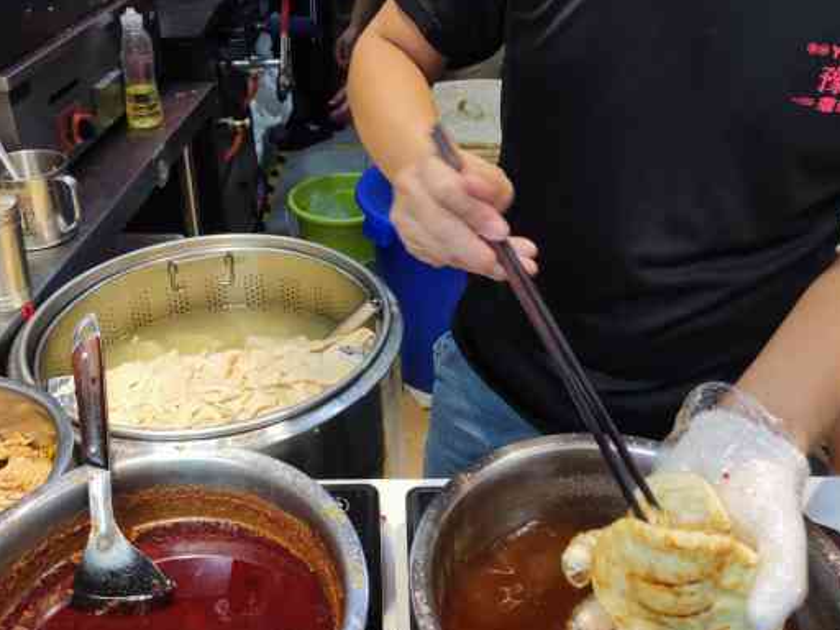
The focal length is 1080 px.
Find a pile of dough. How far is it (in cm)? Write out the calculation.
Location: (232, 381)
Endpoints: (110, 404), (369, 348)
Size in the image = sqrt((369 - 110)**2 + (404 - 348)**2) = 265 px
Actual size ~ 36.1 cm
Distance = focal length * actual size / size in the image = 1080 * 36.1 / 265 = 147.1 cm
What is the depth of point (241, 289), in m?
1.604
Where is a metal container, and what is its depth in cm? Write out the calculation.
Location: (220, 291)
Endpoints: (50, 297), (397, 383)
Size in the image = sqrt((397 - 50)**2 + (383 - 297)**2) = 357 px
Actual size ~ 49.5 cm
Distance = focal length * actual size / size in the image = 1080 * 49.5 / 357 = 149.7 cm
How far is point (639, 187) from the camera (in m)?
1.066
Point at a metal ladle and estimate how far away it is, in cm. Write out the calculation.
Location: (105, 540)
Endpoints: (82, 320), (122, 606)
Size in the image = sqrt((122 - 82)**2 + (606 - 320)**2) = 289 px
Actual size ~ 24.0 cm
Distance = focal length * actual size / size in the image = 1080 * 24.0 / 289 = 89.7 cm
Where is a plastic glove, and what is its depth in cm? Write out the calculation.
Location: (750, 491)
Endpoints: (707, 386), (796, 609)
Size in the image = sqrt((796 - 707)**2 + (609 - 386)**2) = 240 px
Actual size ~ 18.7 cm
Distance = focal length * actual size / size in the image = 1080 * 18.7 / 240 = 84.2 cm
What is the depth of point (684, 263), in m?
1.089
